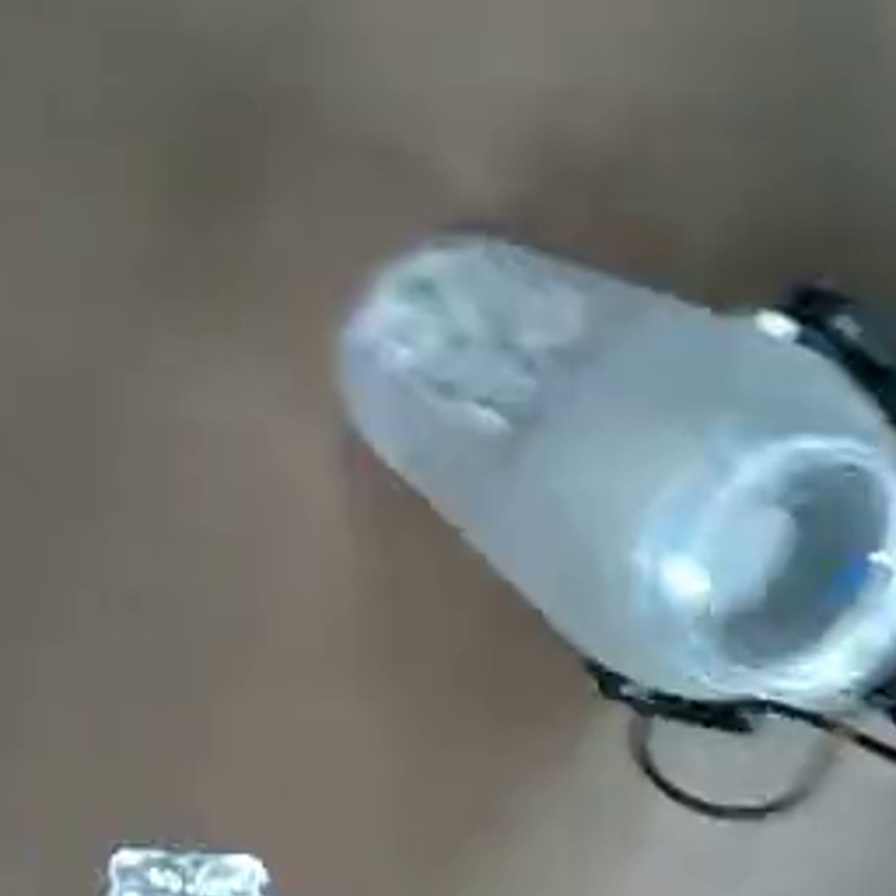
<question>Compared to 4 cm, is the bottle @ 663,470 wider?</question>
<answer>yep</answer>
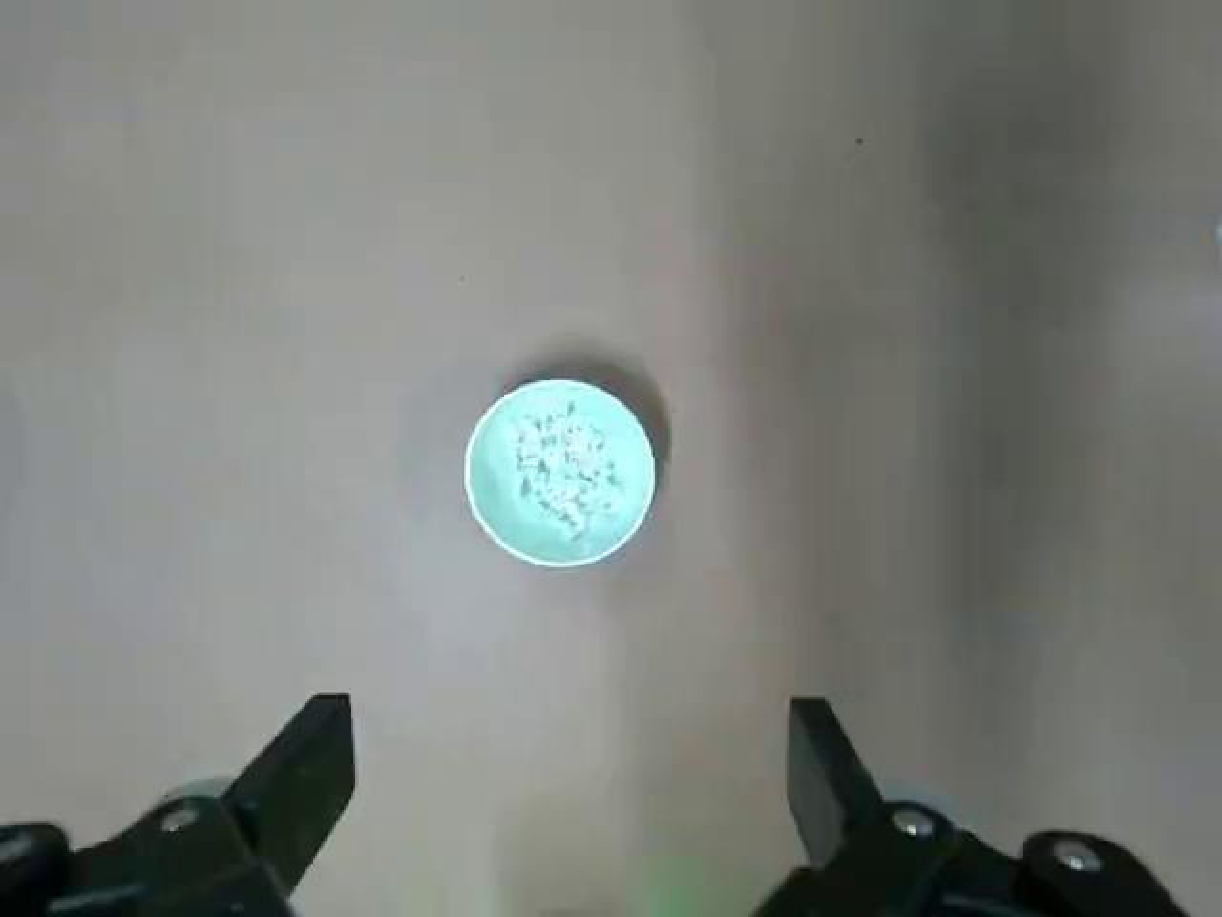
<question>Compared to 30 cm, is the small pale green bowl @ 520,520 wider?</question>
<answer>nope</answer>
